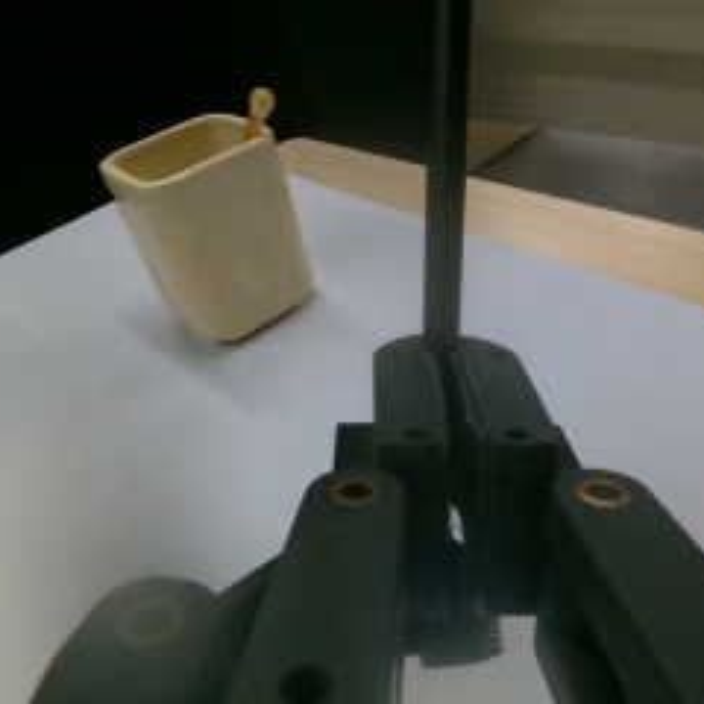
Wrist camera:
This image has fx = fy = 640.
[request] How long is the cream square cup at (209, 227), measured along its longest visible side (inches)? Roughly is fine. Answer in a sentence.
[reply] A ruler laid along the cream square cup at (209, 227) would read about 5 inches.
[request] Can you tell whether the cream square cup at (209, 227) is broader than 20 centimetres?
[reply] No
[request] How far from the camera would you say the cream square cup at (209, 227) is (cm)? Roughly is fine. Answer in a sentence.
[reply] Measured from the camera, the cream square cup at (209, 227) is 34 centimetres away.
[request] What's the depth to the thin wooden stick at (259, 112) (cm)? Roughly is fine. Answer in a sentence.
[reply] The range from the camera to the thin wooden stick at (259, 112) is 33 centimetres.
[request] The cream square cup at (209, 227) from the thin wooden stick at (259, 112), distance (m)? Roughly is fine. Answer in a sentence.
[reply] The thin wooden stick at (259, 112) lies at a distance from the cream square cup at (209, 227) of about 0.07 metres.
